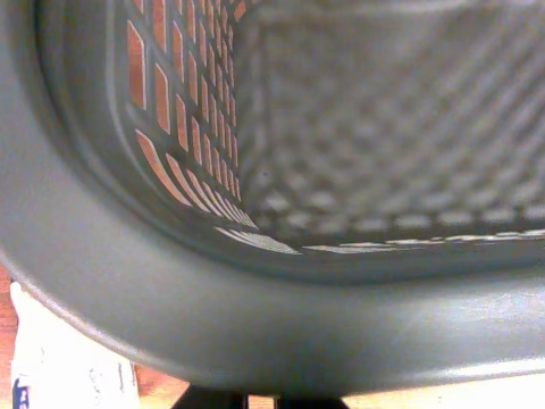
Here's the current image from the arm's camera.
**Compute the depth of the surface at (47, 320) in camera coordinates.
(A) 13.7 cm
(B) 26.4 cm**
(B)

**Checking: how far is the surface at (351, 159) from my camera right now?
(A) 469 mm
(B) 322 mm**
(B)

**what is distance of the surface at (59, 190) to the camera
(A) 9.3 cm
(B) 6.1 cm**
(B)

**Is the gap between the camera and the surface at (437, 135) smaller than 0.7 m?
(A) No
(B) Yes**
(B)

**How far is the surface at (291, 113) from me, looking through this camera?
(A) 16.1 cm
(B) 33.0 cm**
(B)

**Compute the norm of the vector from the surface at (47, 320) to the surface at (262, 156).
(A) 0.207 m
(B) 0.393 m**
(A)

